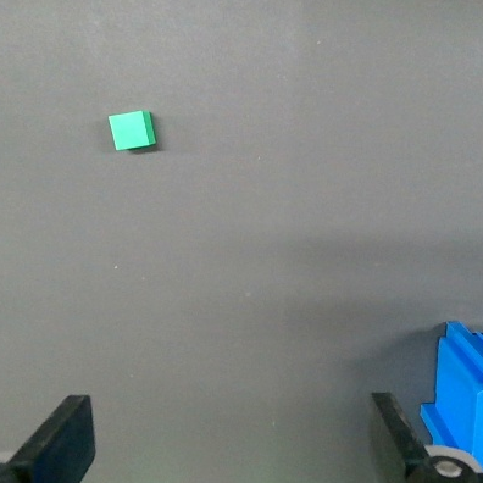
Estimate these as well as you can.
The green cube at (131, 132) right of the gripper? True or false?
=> false
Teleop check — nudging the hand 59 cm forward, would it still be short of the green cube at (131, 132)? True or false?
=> false
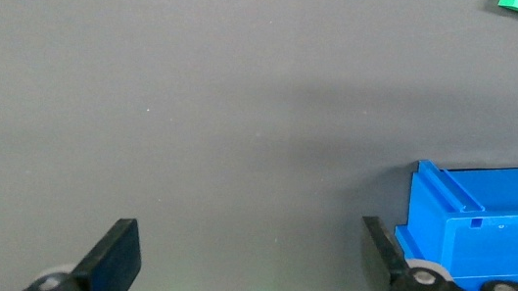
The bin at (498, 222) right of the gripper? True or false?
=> true
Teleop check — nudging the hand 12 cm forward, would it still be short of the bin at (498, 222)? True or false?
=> true
